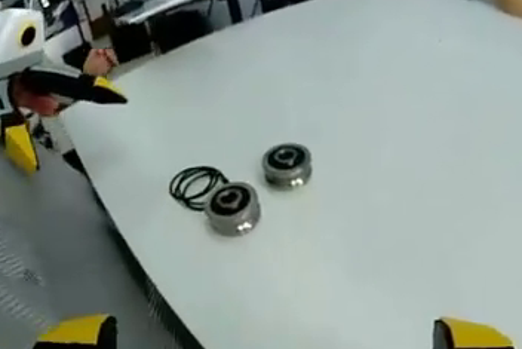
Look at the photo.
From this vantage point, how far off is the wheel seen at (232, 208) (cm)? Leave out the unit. 22.6
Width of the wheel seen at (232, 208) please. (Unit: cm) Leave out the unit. 4.1
